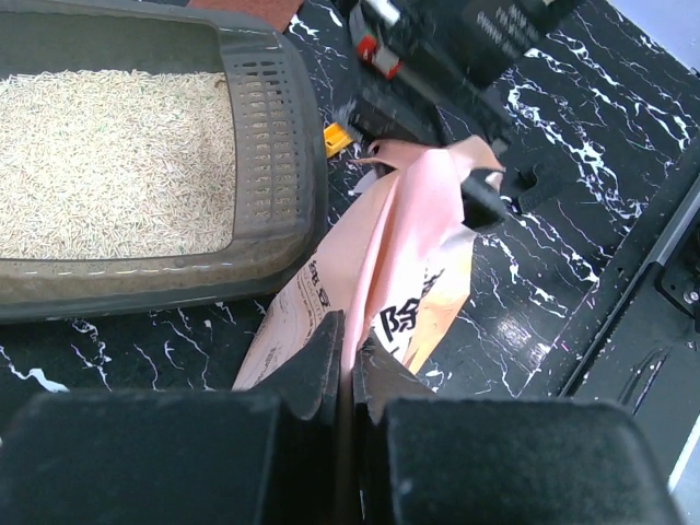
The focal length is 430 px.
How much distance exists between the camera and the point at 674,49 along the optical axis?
60.6cm

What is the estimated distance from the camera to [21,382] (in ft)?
1.10

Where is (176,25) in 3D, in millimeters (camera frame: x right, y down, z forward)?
(-150, -206, 362)

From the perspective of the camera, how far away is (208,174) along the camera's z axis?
1.271 ft

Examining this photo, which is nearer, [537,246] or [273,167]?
[273,167]

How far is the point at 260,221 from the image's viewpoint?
1.065ft

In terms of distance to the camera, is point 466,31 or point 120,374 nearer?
point 466,31

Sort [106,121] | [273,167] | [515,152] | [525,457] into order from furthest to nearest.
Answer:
[515,152] → [106,121] → [273,167] → [525,457]

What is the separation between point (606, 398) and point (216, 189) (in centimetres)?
43.4

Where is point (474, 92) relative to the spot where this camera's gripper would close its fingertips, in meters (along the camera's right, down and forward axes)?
(0.055, -0.095, 0.036)

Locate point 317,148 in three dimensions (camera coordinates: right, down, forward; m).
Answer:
(-0.029, -0.100, 0.359)

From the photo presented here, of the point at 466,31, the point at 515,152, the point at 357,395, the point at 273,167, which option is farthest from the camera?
the point at 515,152

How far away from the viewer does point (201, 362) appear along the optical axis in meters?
0.36

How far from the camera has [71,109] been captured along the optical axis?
387mm

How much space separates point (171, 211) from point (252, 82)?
0.434 feet

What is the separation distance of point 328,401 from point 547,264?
44.3 cm

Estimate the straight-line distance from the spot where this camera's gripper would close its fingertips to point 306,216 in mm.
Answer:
194

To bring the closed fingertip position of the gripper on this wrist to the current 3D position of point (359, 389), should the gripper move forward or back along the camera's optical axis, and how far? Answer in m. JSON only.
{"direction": "back", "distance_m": 0.069}

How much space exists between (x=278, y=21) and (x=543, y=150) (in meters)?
0.34

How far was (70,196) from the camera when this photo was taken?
0.36 m

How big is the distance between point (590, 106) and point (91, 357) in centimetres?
62.2

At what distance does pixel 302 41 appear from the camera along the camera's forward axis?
0.48 meters

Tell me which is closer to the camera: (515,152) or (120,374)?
(120,374)

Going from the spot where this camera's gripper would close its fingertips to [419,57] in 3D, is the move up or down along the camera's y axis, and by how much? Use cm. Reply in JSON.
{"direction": "up", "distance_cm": 10.3}

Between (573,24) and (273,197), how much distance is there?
52.2cm

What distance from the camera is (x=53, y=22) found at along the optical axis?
0.35 meters

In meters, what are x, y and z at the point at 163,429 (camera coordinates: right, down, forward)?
(-0.014, 0.012, 0.032)
